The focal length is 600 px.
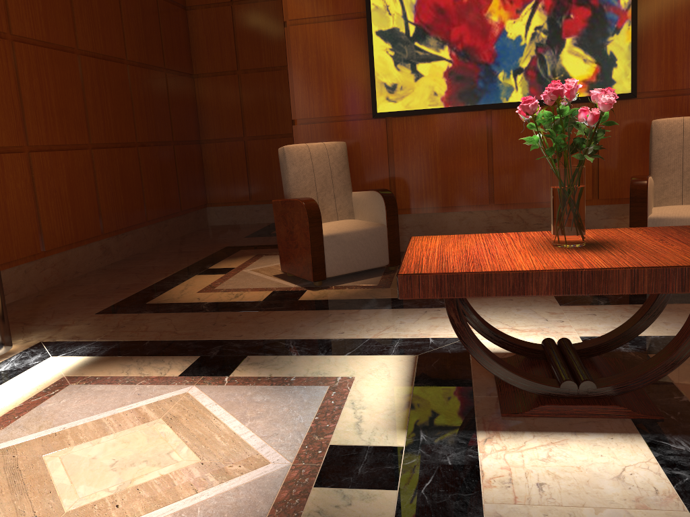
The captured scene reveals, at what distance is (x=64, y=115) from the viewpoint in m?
4.86

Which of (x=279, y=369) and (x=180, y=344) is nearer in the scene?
(x=279, y=369)

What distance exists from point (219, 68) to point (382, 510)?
257 inches

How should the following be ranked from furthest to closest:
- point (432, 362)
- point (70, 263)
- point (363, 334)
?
1. point (70, 263)
2. point (363, 334)
3. point (432, 362)

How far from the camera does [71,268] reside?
16.1ft

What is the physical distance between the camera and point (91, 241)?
17.0 ft

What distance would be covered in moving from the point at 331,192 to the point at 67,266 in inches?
89.6

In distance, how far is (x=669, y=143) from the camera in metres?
4.09

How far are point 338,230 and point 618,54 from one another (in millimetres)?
2482

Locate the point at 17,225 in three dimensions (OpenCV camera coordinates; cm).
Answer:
(-235, -6, 428)

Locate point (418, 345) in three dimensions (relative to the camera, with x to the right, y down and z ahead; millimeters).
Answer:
(345, 520, 2794)

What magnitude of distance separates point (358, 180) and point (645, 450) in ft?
11.5

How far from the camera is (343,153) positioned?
457cm

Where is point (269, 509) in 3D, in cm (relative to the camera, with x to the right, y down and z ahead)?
(-20, 75, 162)

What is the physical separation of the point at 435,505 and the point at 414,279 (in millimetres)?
666

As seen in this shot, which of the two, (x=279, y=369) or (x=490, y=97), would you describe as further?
(x=490, y=97)

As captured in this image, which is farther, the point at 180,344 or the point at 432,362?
the point at 180,344

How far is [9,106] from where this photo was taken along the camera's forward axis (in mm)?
4258

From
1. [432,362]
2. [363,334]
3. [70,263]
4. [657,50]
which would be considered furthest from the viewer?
[70,263]

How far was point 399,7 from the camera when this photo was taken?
4.66 meters

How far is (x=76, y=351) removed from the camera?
307 cm

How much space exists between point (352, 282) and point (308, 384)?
172 cm

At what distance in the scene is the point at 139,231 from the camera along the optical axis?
19.7ft
